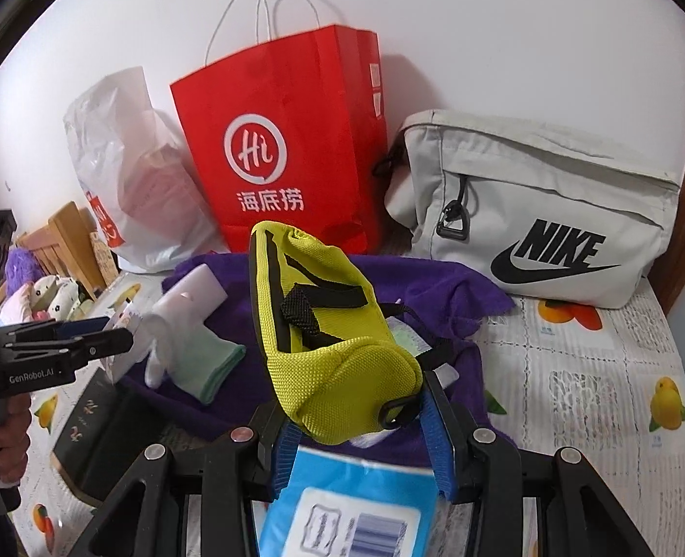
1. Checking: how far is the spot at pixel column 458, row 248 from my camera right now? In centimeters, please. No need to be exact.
Its depth is about 28 centimeters.
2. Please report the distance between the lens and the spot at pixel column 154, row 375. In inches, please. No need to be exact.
Maybe 10 inches.
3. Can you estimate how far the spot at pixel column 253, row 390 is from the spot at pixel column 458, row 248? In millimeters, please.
Around 237 millimeters, point to point.
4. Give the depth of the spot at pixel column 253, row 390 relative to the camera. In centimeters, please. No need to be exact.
About 25 centimeters from the camera.
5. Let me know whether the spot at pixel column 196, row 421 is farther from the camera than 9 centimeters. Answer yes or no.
Yes
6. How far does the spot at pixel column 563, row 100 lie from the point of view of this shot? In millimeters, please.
Approximately 252 millimeters.
